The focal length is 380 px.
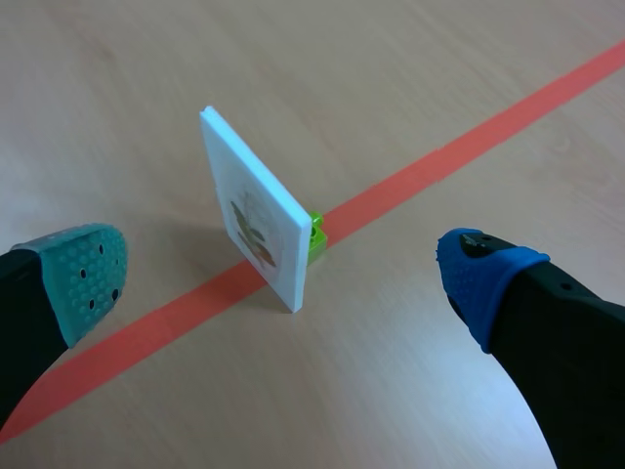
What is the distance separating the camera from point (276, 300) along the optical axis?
8.55 inches

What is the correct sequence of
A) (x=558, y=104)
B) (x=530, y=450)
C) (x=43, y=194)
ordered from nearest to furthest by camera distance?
(x=530, y=450) < (x=43, y=194) < (x=558, y=104)

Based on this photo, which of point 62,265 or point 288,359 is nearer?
point 62,265

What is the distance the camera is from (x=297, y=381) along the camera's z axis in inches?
7.87

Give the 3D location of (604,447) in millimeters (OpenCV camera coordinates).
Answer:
(47, 35, 62)

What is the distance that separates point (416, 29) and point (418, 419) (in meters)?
0.298

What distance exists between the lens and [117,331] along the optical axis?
20.5cm

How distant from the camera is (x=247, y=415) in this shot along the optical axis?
0.192 meters

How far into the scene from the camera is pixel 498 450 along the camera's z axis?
192mm

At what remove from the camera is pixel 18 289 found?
0.079 meters

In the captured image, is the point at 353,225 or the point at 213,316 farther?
the point at 353,225

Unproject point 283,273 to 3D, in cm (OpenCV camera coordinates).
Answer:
(-1.6, 1.9, 17.8)

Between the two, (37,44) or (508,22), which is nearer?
(37,44)

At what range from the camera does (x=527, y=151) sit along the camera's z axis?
27.2 centimetres

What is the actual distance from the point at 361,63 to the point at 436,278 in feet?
0.592

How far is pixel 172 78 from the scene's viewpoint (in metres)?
0.284

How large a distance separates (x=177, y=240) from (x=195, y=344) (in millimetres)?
63

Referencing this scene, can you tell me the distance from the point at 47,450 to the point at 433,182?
0.852 feet

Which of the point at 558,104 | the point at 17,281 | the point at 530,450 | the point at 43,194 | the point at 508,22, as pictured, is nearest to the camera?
the point at 17,281

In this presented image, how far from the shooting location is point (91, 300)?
0.098 meters

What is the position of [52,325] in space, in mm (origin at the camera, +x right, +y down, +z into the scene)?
(-61, 21, 87)

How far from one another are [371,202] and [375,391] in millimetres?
113

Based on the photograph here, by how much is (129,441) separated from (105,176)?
158mm
